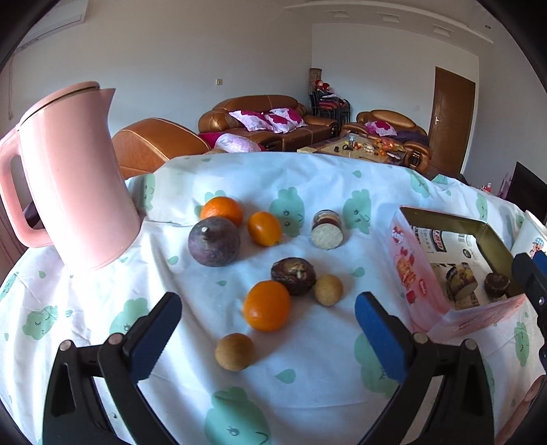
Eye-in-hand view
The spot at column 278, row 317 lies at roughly 13.9 centimeters from the camera.
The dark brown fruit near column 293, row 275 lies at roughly 16.6 centimeters from the camera.
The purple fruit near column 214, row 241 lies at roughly 18.0 centimeters from the camera.
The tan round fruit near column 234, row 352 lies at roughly 11.8 centimeters from the camera.
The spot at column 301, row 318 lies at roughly 15.9 centimeters from the camera.
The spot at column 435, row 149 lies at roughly 286.1 centimeters from the camera.
